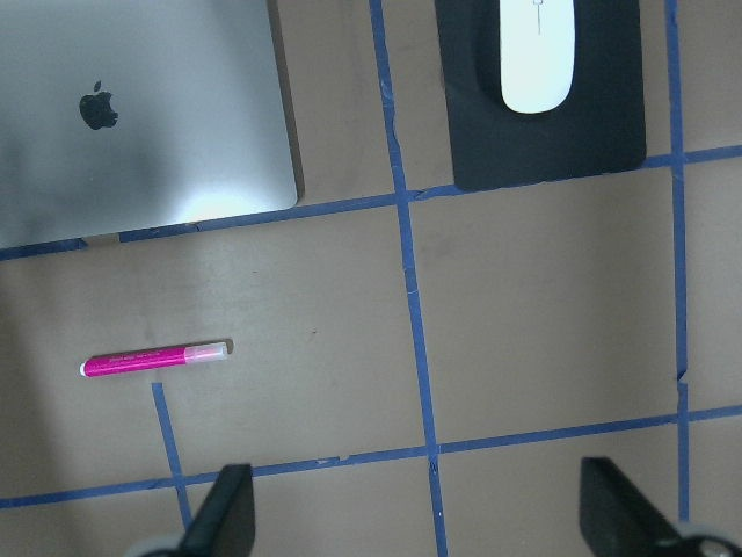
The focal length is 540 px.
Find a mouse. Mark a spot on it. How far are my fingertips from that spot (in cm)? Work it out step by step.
Where the fingertips would meet: at (413, 472), depth ≈ 16.0 cm
Mouse: at (537, 28), depth ≈ 41.3 cm
Ahead = object depth - fingertip depth = 41.3 - 16.0 = 25.3 cm
Right of the fingertips ≈ 11.4 cm
Down from the fingertips ≈ -24.9 cm
Distance = sqrt(ahead^2 + right^2 + down^2) = sqrt(25.3^2 + 11.4^2 + (-24.9)^2) = 37.3 cm
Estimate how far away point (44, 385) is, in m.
0.489
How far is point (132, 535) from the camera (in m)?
0.520
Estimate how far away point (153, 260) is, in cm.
46.8
